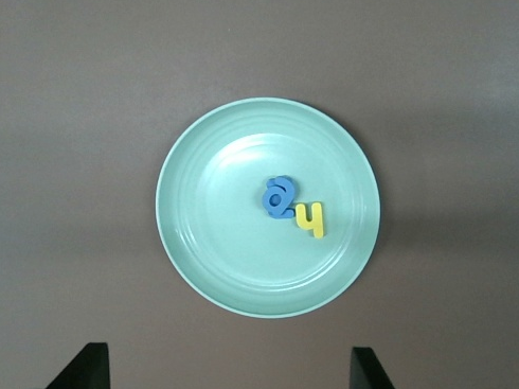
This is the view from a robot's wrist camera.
object width the green plate seen at [264, 267]: 19.7 centimetres
lens-to-green plate seen at [264, 267] distance: 39.2 centimetres
